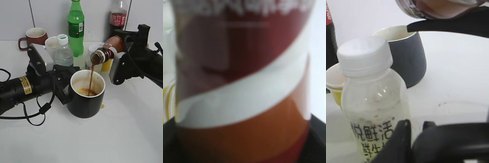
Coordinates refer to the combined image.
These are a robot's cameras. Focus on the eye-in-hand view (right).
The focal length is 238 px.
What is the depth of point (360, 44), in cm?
18.7
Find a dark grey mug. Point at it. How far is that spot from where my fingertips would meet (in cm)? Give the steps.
Where the fingertips would meet: pixel (416, 144), depth ≈ 12.0 cm
Dark grey mug: pixel (406, 55), depth ≈ 37.8 cm
Forward = object depth − fingertip depth = 37.8 − 12.0 = 25.8 cm
Right of the fingertips ≈ -0.9 cm
Down from the fingertips ≈ -6.5 cm
Total distance = √(forward² + right² + down²) = √(25.8² + (-0.9)² + (-6.5)²) = 26.6 cm
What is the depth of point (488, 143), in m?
0.072
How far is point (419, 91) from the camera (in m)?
0.383
